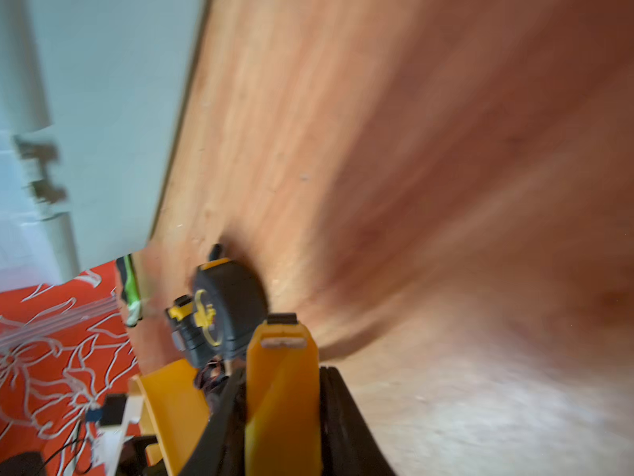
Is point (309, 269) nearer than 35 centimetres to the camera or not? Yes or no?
Yes
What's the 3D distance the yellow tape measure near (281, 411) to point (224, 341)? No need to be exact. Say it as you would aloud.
Eleven centimetres
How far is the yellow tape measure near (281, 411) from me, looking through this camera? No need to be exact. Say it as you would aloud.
Seven centimetres
